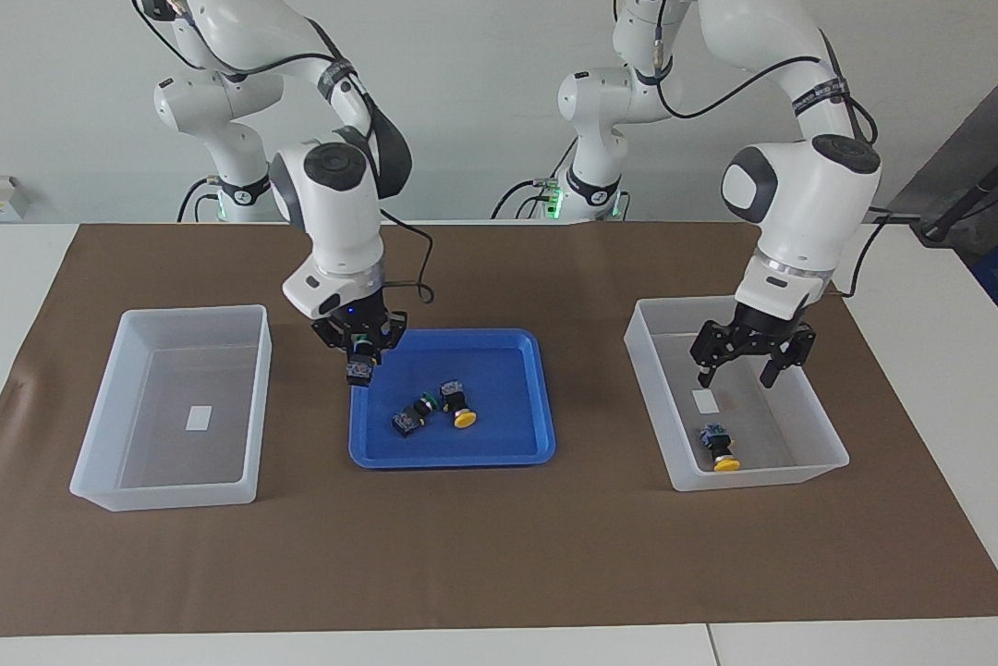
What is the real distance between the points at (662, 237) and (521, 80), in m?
0.721
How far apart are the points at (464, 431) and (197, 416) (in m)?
0.452
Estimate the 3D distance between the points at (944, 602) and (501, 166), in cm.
152.9
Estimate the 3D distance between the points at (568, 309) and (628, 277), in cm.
15.9
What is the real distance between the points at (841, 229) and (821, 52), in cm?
26.4
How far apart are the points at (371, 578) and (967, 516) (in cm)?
94.4
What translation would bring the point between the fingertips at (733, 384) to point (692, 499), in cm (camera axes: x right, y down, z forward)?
-1.7, 18.9, 8.8
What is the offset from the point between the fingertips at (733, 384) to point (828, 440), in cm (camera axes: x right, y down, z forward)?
18.2, 9.3, 6.5
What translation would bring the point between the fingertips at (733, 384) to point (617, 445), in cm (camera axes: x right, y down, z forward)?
-11.8, 11.5, 14.0
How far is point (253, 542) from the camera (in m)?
0.844
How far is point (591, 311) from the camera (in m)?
1.116
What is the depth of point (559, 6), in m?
1.490
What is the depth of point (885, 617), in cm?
81.1
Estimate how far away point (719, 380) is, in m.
1.024
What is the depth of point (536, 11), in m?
1.496
